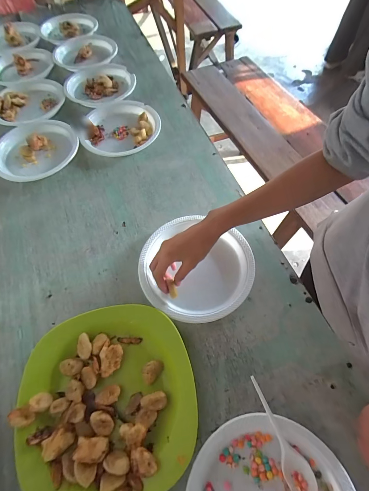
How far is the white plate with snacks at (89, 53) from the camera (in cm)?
81.5
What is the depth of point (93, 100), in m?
0.710
